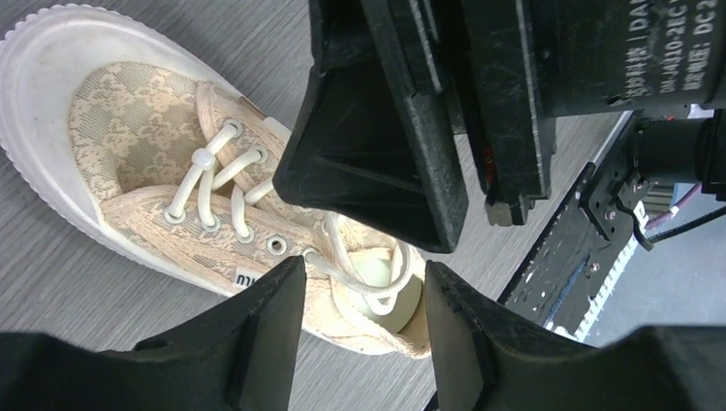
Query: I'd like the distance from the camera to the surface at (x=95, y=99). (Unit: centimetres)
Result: Approximately 16.9 cm.
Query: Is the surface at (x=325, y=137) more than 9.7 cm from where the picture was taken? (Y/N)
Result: Y
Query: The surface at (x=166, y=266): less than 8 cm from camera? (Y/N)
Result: N
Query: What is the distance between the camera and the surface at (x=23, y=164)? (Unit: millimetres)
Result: I'd say 167 mm.
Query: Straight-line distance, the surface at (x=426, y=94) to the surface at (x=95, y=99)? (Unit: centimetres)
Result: I'd say 14.5 cm.
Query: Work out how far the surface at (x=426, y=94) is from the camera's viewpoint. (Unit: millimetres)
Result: 92 mm, roughly.
